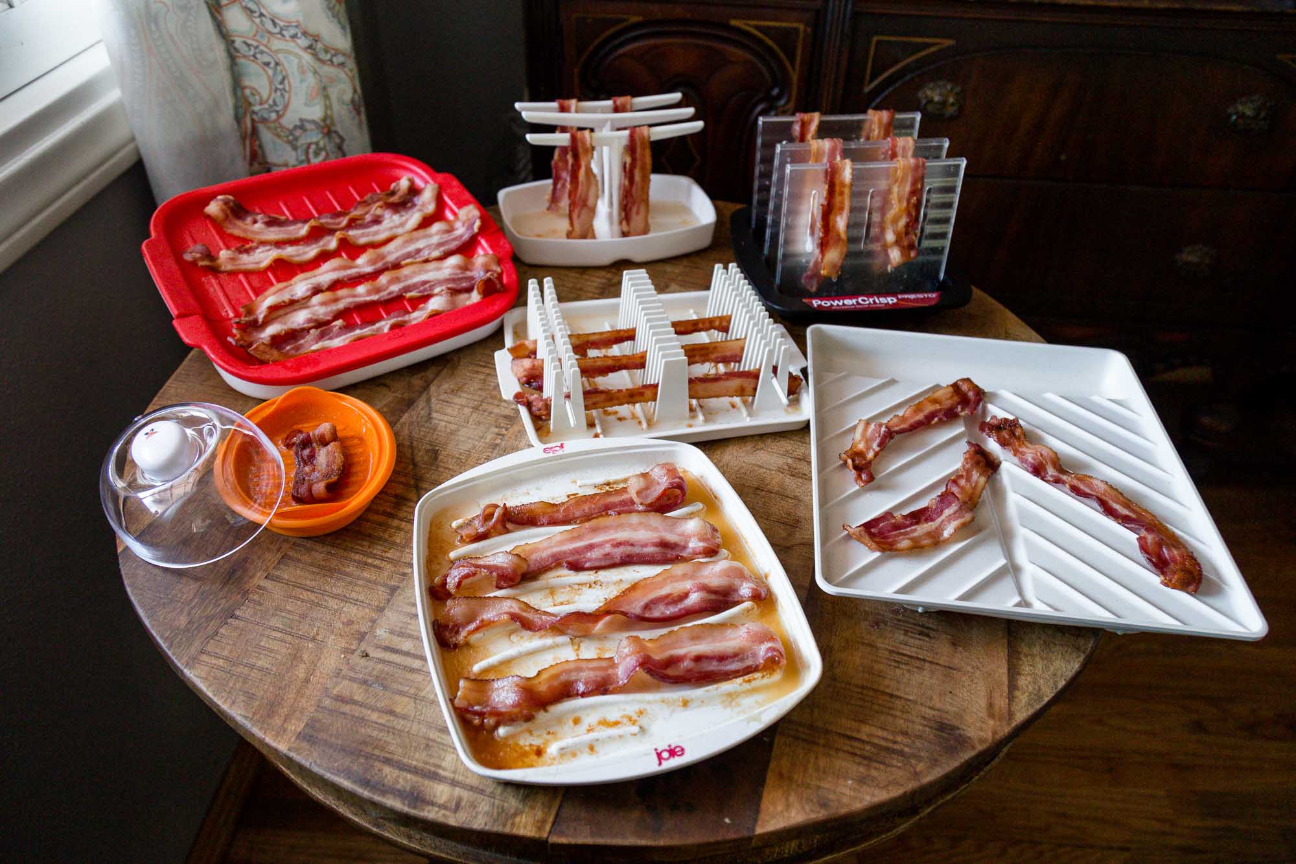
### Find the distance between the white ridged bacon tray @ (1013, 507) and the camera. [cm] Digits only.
69

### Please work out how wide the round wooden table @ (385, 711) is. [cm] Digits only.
53

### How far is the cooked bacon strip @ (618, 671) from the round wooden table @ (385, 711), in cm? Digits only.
13

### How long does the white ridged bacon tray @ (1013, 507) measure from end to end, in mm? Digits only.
336

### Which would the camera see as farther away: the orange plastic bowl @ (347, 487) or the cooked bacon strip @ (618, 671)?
orange plastic bowl

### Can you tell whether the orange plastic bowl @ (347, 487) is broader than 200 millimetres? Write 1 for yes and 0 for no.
0

